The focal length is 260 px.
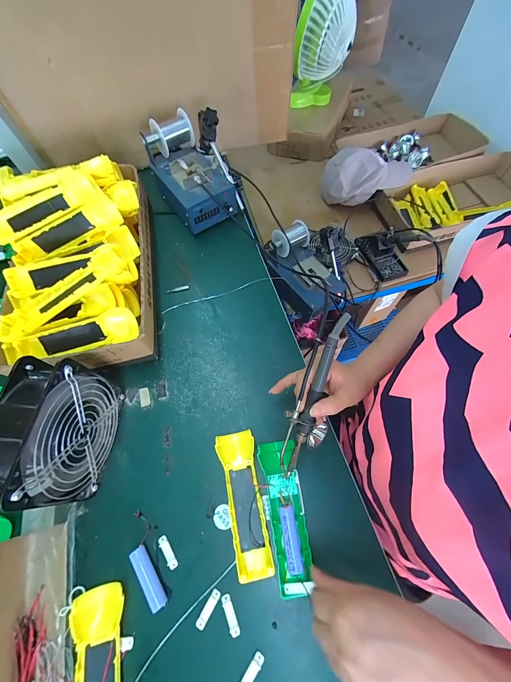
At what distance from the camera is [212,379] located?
1.417 feet

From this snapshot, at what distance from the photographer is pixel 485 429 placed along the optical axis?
200mm

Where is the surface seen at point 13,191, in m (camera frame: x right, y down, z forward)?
(-0.375, -0.231, 0.410)

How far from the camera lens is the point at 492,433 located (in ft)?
0.642

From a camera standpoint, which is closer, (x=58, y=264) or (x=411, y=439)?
(x=411, y=439)

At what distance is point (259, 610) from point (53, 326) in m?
0.454

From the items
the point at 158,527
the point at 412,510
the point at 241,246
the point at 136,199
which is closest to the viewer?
the point at 412,510

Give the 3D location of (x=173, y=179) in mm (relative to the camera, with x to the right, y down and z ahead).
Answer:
(-171, -337, 554)

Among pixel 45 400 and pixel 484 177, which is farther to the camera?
pixel 484 177

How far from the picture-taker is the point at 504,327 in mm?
212

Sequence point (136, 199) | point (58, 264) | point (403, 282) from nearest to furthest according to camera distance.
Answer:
1. point (58, 264)
2. point (136, 199)
3. point (403, 282)

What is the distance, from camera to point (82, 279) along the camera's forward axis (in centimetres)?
40.5

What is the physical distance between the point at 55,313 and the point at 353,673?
49.9 centimetres

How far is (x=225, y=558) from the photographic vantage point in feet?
1.077

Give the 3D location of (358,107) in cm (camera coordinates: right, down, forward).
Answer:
(45.6, -103.3, 117.2)

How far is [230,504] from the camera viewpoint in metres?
0.342

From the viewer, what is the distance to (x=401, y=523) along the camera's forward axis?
0.848 ft

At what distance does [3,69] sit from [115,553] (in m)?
0.845

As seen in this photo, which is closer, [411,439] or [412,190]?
[411,439]

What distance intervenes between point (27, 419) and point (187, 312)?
0.279m

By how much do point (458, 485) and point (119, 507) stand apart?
38.8 centimetres

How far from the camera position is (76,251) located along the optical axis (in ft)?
1.396

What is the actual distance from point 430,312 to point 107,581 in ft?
1.823
